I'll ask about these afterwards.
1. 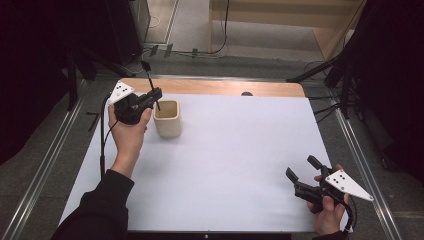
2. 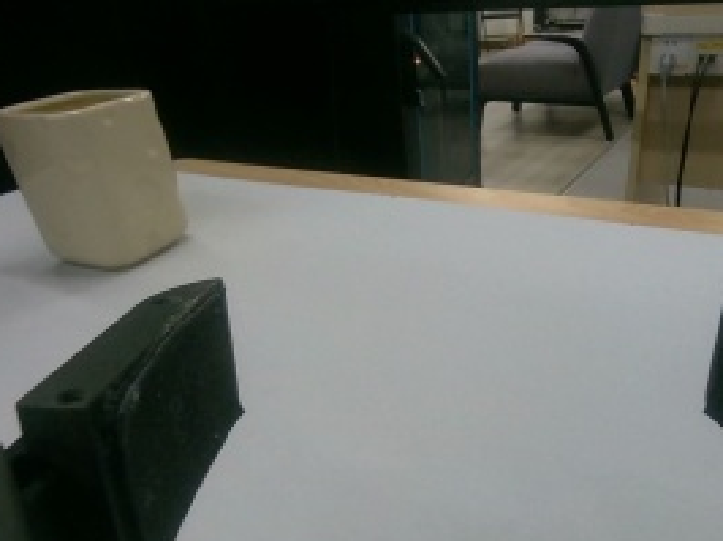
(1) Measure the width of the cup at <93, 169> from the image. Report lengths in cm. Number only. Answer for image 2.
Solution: 10.1
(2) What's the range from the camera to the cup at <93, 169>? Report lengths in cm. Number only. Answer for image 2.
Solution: 37.8
